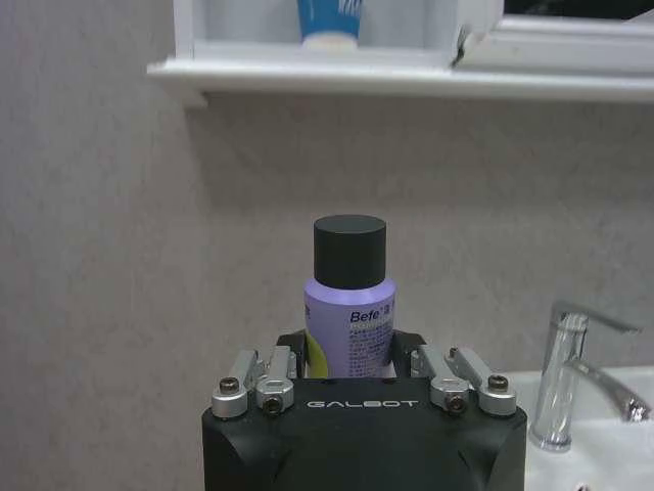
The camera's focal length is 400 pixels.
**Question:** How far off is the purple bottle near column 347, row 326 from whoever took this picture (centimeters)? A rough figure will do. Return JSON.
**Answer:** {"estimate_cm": 18}

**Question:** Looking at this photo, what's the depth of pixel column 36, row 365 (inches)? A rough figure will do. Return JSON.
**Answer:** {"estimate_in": 21}

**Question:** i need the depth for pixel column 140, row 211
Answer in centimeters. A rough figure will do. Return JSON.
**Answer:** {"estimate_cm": 51}

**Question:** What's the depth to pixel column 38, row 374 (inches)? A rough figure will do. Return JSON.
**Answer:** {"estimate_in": 21}

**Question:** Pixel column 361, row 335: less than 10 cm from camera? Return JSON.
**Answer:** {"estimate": false}

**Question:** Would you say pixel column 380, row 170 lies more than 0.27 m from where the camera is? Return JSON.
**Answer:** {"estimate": true}

